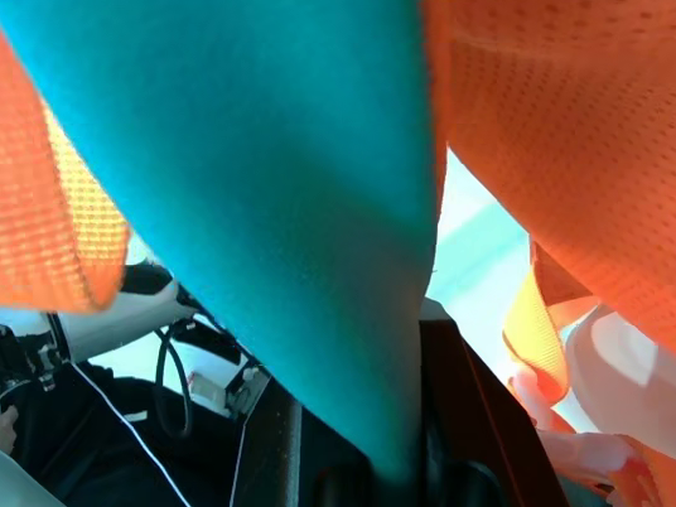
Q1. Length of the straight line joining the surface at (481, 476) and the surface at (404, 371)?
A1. 1.5 cm.

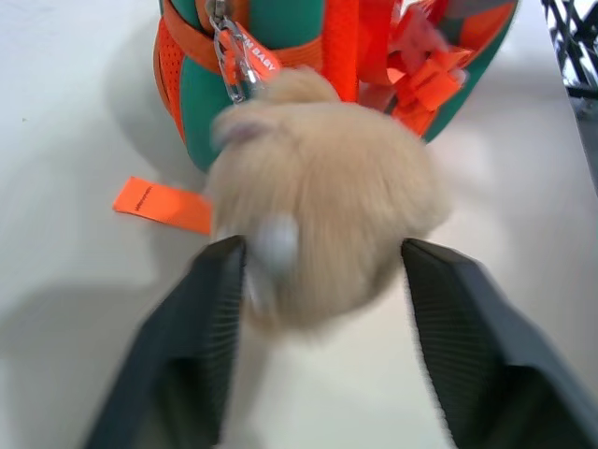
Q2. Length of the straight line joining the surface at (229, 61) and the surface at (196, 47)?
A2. 2.8 cm.

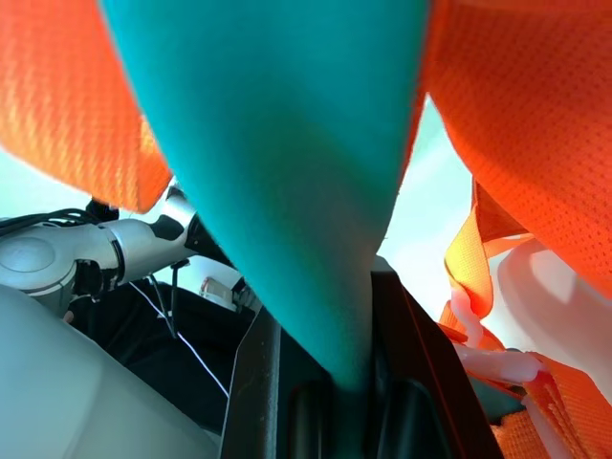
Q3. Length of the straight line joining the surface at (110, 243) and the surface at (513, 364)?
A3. 32.7 cm.

